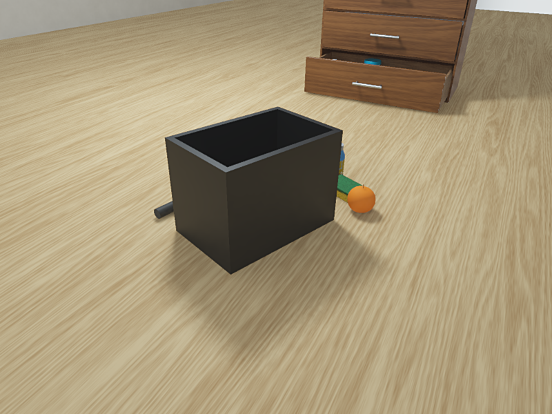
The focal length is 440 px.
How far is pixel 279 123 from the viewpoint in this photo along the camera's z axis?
1.029m

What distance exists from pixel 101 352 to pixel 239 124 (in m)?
0.526

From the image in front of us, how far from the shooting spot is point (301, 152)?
0.844 meters

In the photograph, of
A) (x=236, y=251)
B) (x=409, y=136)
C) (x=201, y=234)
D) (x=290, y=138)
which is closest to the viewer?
(x=236, y=251)

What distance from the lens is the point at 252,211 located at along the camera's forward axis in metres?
0.815

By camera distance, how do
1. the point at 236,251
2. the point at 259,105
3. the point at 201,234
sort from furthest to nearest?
the point at 259,105, the point at 201,234, the point at 236,251

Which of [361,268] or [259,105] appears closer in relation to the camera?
[361,268]

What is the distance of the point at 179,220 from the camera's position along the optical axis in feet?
3.076

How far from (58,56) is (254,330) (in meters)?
2.266

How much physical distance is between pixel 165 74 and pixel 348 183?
135.4 cm

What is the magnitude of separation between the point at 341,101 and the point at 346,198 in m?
0.828

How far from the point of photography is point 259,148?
1.027m

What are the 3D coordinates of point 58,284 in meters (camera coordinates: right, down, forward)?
(-0.403, 0.144, 0.813)

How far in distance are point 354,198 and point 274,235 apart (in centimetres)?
23.8

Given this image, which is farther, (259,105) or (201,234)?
(259,105)

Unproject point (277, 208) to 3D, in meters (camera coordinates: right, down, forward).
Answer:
(0.003, 0.002, 0.862)

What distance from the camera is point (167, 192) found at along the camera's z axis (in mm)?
1116

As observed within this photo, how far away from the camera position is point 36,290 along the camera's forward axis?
0.798 m

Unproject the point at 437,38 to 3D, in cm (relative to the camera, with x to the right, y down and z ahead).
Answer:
(62.5, -65.2, 169.4)

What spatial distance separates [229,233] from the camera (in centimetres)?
79.7

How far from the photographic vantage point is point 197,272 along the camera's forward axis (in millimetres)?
850

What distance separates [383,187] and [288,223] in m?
0.375
